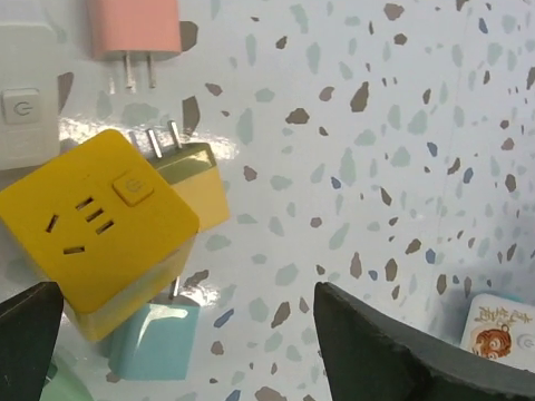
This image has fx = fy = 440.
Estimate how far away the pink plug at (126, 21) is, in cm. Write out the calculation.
Real size ~ 4.2 cm
Edges: (90, 24), (177, 17)
Apparent size = sqrt((177 - 90)**2 + (24 - 17)**2) = 87 px
Depth = focal length * real size / apparent size = 440 * 4.2 / 87 = 21.2 cm
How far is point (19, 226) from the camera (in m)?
0.15
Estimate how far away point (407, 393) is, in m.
0.08
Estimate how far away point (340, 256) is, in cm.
31.9
